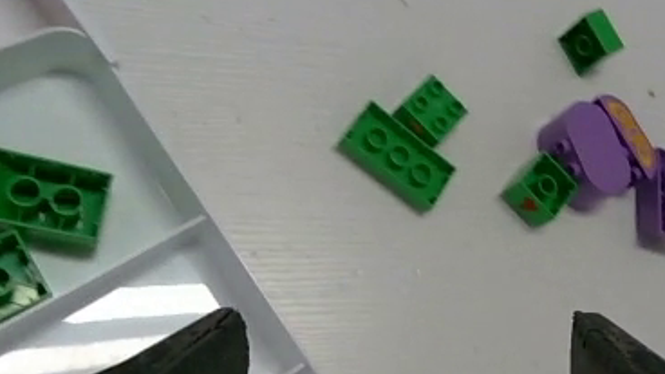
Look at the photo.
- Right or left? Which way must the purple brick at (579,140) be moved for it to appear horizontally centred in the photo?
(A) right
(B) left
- (B) left
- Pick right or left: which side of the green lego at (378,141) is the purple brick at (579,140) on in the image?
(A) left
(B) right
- (B) right
